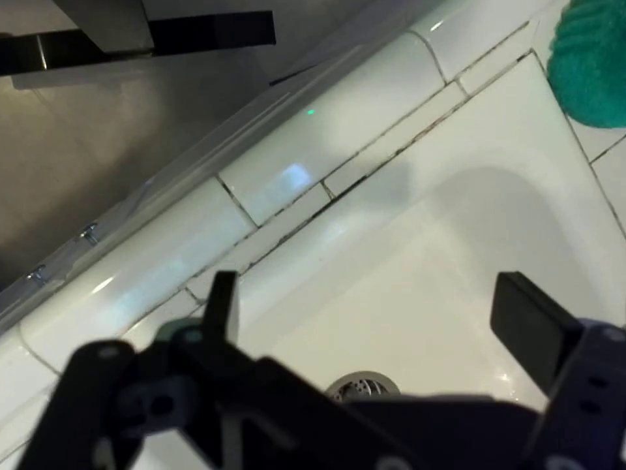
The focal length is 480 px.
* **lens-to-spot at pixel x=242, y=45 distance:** 111.7 cm
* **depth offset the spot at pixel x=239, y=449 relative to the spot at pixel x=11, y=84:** -102.7 cm
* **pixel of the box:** not in the image
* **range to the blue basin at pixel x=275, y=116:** not in the image
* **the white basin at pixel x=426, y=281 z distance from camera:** 55.3 cm
